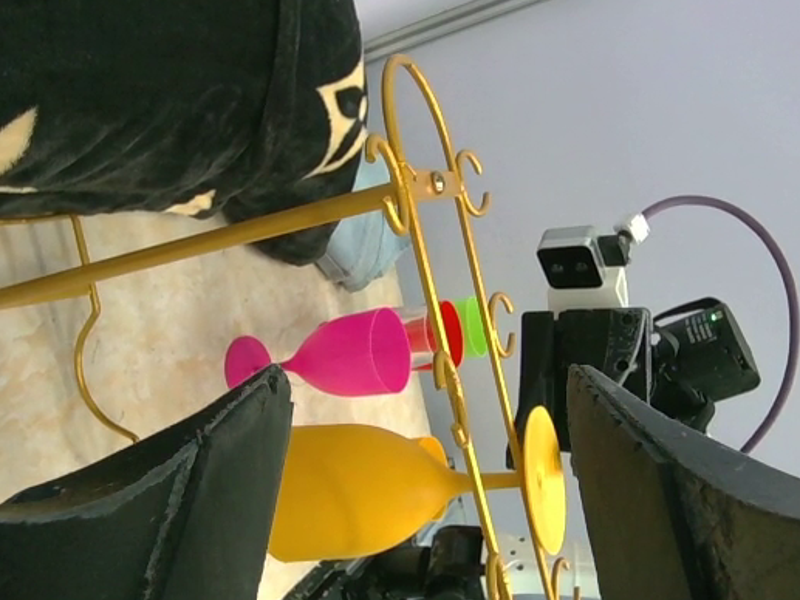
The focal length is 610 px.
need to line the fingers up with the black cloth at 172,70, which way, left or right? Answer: left
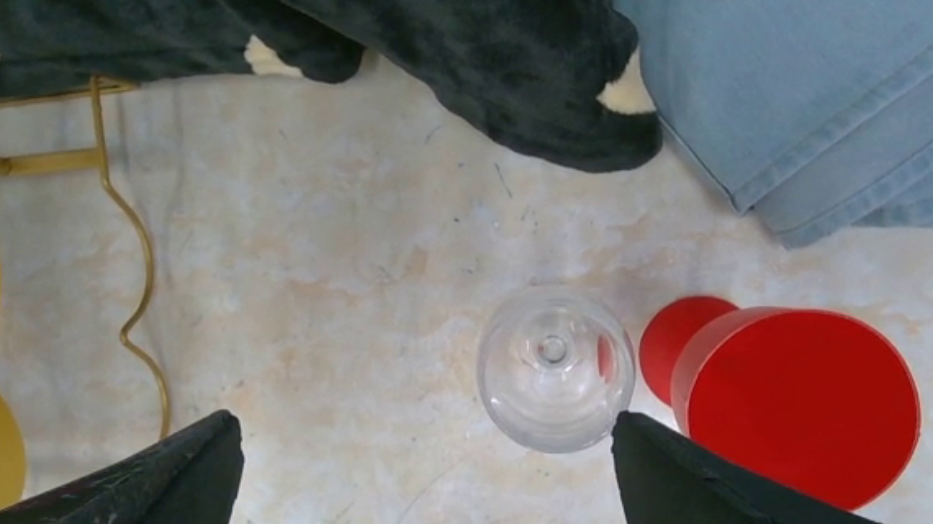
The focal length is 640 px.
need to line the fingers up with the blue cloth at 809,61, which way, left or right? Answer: right
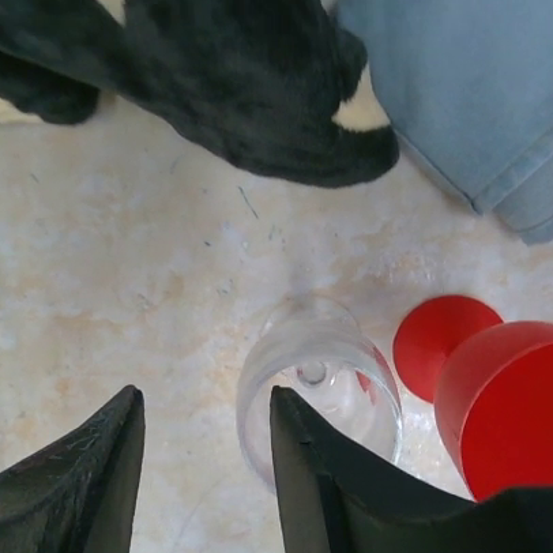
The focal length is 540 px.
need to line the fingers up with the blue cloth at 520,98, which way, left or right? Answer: right
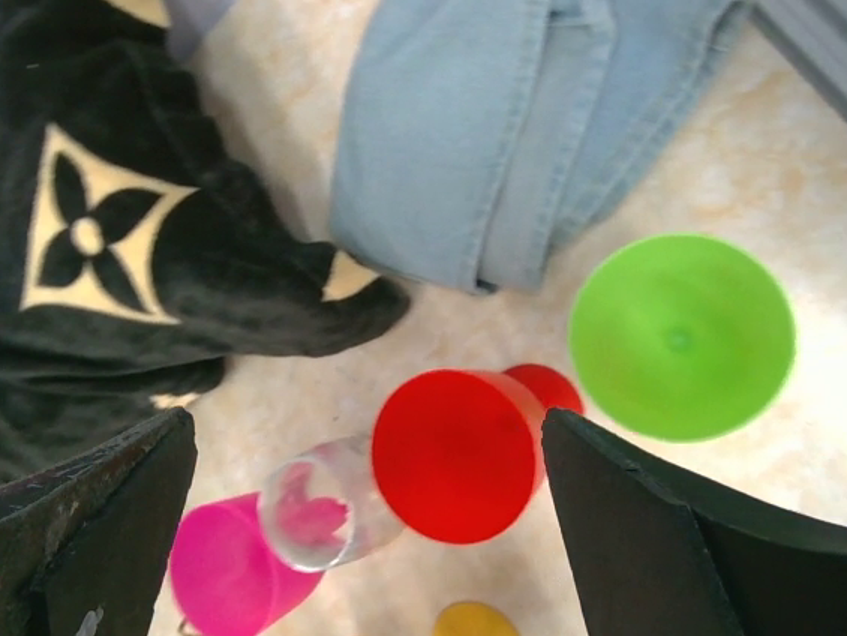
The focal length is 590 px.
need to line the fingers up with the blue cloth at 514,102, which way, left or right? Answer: right
